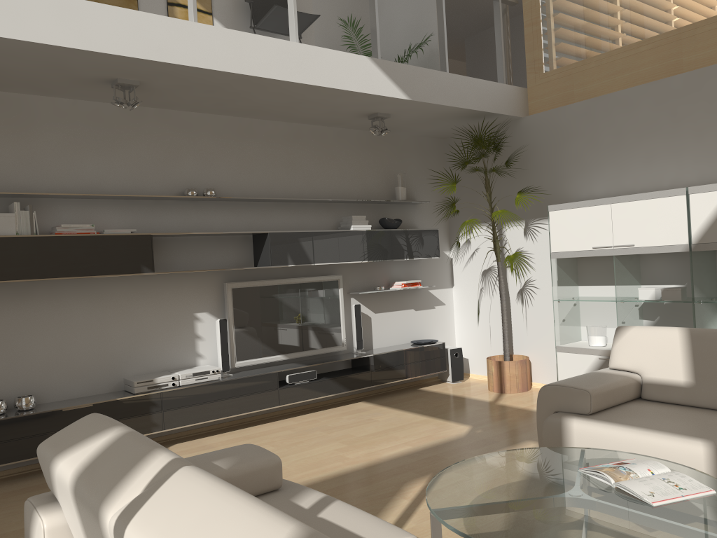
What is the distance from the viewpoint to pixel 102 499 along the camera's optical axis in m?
1.57

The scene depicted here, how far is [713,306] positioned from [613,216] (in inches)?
40.0

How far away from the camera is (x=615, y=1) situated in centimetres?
547

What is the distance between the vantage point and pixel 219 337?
520 centimetres

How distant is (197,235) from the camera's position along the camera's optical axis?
17.0ft

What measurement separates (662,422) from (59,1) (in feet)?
13.4

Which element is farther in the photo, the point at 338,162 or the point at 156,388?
the point at 338,162

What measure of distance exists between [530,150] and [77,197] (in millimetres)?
4135

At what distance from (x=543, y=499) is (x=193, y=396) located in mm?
3170

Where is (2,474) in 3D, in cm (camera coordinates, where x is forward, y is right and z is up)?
(432, -247, -143)

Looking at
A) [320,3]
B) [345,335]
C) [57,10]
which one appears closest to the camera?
[57,10]

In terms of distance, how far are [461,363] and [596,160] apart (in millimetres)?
2486

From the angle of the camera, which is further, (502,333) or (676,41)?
(502,333)

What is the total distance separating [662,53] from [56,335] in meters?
5.31

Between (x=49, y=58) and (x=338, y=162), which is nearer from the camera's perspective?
(x=49, y=58)

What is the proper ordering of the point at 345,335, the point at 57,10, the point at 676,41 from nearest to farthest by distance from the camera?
the point at 57,10
the point at 676,41
the point at 345,335

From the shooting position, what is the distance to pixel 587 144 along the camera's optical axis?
18.5 feet

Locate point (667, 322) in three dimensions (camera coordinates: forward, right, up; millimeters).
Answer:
(5150, 2564, -444)

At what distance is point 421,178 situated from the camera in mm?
6832

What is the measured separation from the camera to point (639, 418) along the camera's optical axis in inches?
130

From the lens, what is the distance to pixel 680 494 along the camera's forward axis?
7.77 ft

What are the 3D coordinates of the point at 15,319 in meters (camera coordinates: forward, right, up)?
(4.40, -2.43, -0.35)

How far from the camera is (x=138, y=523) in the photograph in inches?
54.4
